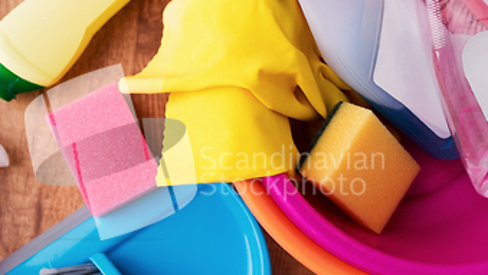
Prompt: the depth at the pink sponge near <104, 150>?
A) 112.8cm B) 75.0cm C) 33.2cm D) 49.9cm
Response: D

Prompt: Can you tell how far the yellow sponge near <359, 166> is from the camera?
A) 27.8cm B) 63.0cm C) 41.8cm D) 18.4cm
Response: C

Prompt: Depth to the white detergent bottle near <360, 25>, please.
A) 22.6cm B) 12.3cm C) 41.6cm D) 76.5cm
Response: C

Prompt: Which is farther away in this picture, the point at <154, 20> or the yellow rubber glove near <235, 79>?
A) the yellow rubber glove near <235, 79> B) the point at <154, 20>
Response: B

